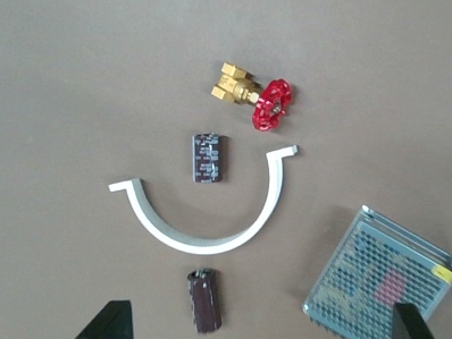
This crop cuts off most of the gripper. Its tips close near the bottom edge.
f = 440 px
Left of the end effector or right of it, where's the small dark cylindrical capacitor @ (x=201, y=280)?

left

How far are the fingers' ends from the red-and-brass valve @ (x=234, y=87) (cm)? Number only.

29.0

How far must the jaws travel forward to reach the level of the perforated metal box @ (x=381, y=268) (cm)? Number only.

24.2

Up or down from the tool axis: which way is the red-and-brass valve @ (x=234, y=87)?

up

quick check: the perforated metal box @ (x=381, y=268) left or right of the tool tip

right

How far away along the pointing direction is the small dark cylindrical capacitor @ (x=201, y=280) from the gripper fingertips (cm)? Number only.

28.9

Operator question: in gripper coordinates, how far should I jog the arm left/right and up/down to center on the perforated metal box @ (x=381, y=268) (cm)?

9.5 right, 6.0 down

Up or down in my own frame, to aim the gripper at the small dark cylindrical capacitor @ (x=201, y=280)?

down

